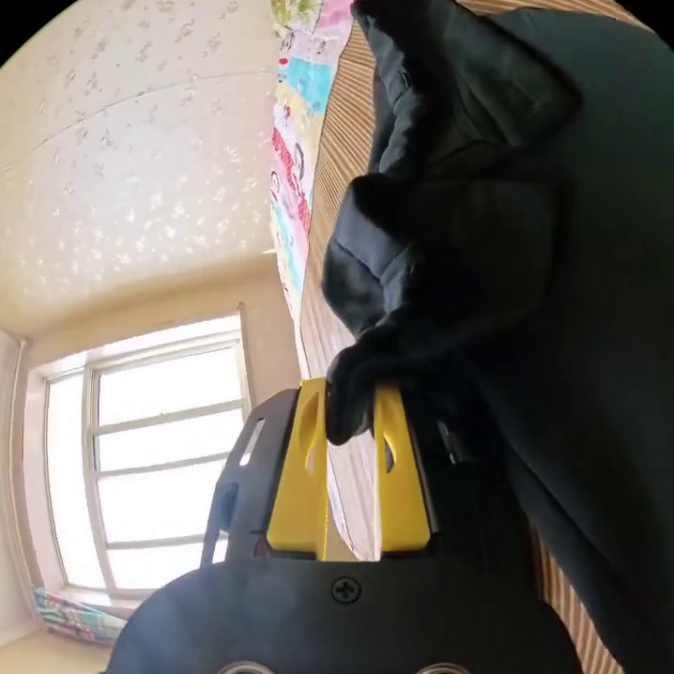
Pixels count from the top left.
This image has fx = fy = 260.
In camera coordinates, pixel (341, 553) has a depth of 117 centimeters.
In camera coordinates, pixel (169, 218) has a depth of 122 centimeters.
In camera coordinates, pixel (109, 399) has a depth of 154 centimeters.
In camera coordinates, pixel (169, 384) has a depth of 165 centimeters.
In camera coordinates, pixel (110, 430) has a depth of 142 centimeters.
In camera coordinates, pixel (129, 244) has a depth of 124 centimeters.
